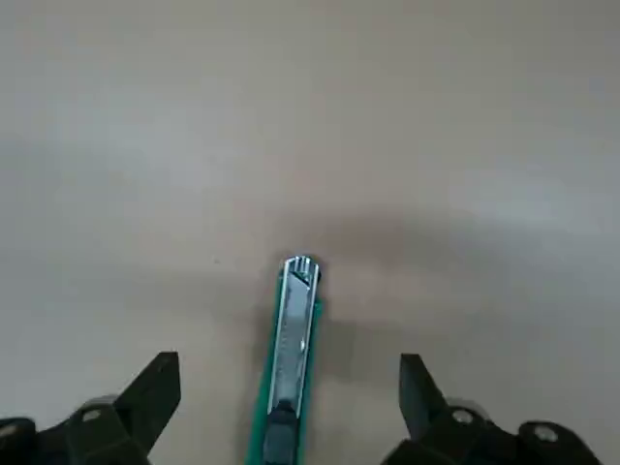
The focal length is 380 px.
How far is point (x=558, y=189) from where the picture was taken?
=> ~24.1 centimeters
Estimate the distance that separates point (x=192, y=180) and point (x=457, y=36).
=> ~18.8 centimeters
Could you estimate how far point (x=457, y=36) is from the camera?
=> ~23.0 centimeters
What is the Euclidean distance between point (x=558, y=189) and point (x=517, y=151)?
=> ~3.7 centimeters
